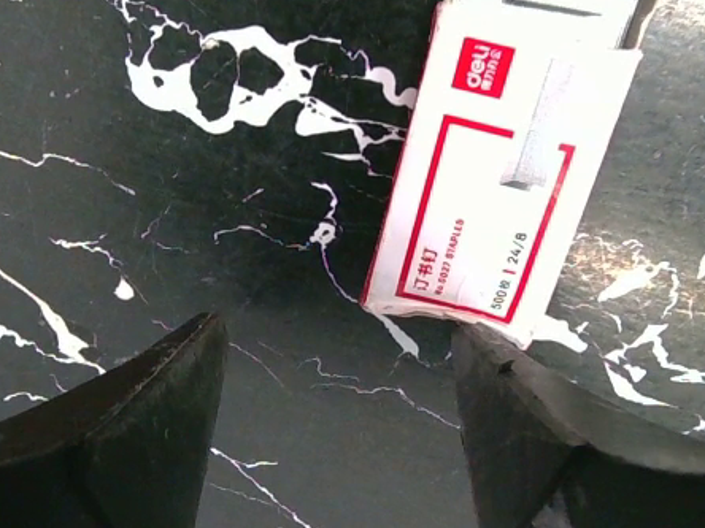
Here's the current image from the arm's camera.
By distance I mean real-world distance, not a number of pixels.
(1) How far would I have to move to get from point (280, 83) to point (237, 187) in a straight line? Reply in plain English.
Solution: In the real scene, point (280, 83) and point (237, 187) are separated by 2.7 centimeters, point to point.
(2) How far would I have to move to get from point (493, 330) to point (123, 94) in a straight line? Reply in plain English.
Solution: In the real scene, point (493, 330) and point (123, 94) are separated by 10.1 centimeters, point to point.
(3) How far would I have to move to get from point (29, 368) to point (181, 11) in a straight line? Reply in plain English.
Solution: In the real scene, point (29, 368) and point (181, 11) are separated by 11.3 centimeters, point to point.
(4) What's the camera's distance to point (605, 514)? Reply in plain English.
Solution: The z-distance from the camera to point (605, 514) is 6.6 centimeters.
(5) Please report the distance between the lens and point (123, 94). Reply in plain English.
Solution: The distance between the lens and point (123, 94) is 14.4 centimeters.
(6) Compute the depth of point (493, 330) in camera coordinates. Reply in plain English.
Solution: From where the picture was taken, point (493, 330) is about 13.7 centimeters away.
